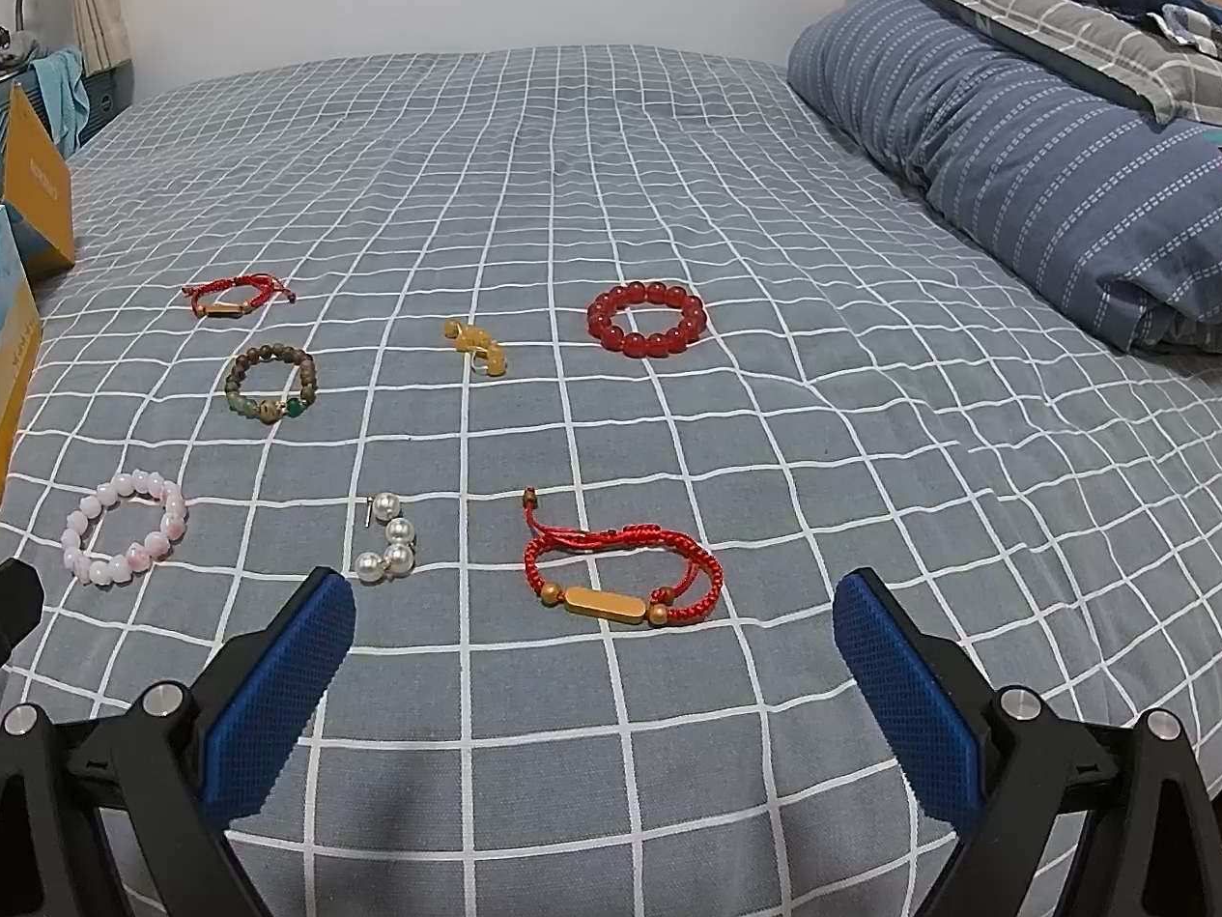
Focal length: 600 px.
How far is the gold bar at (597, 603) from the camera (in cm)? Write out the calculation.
Real span ≈ 3.0 cm
Edge pixels: (563, 597), (646, 613)
Apparent span = √((646 - 563)² + (613 - 597)²) = 85 px
Depth = focal length × real span / apparent span = 600 × 3.0 / 85 = 21.2 cm
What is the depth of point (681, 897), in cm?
12.9
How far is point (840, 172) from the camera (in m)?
0.73
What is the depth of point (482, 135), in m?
0.73
